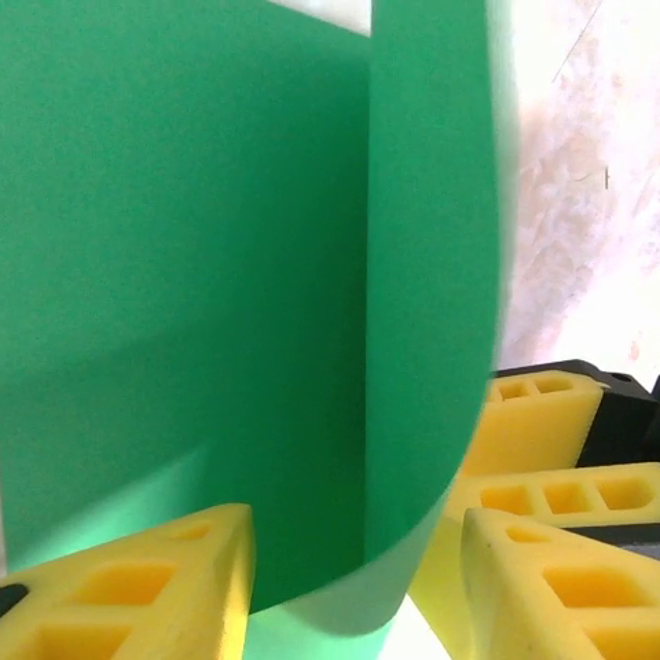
[INFO] Up or down in image to aim the fingers at the paper @ <200, 275>: up
[INFO] TCP to the paper @ <200, 275> along tool axis: 0.024 m
[INFO] left or right from the jaws to the paper @ <200, 275>: left
